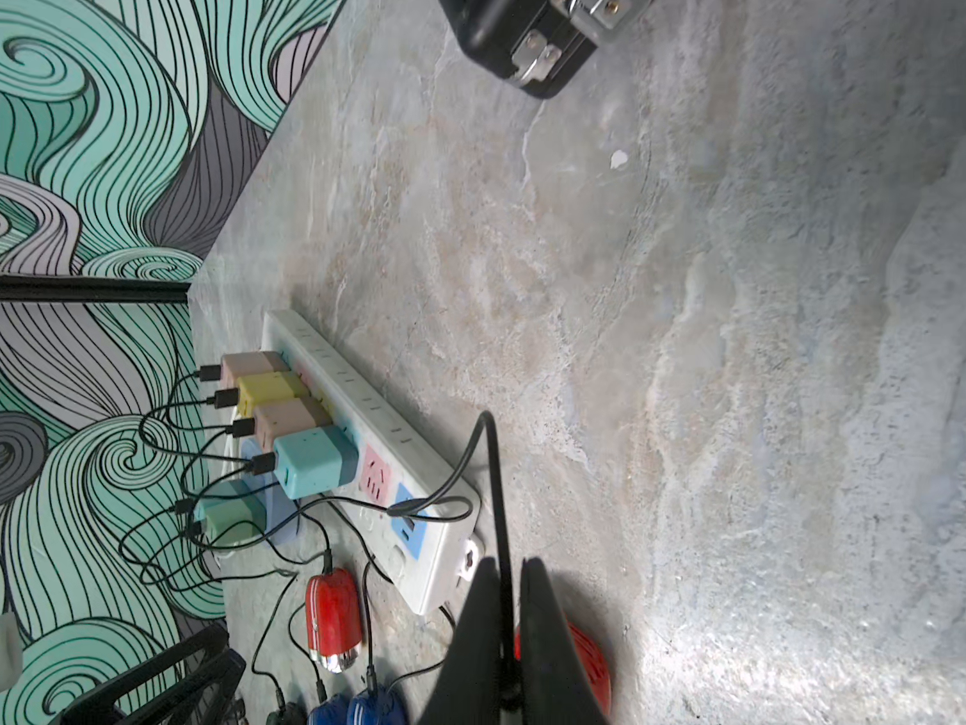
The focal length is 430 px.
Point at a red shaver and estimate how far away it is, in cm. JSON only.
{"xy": [334, 617], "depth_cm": 35.5}
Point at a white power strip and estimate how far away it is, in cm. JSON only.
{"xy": [428, 555], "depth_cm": 25.7}
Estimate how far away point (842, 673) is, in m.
0.150
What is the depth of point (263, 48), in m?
0.431
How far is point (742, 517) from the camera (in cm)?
17.0
